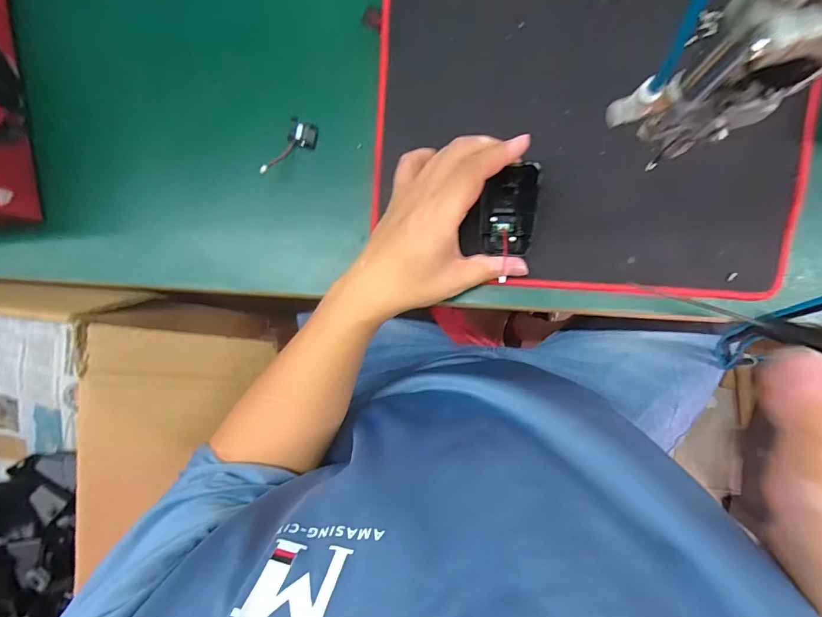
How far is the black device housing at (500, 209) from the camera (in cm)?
34.8
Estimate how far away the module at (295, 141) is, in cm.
37.9
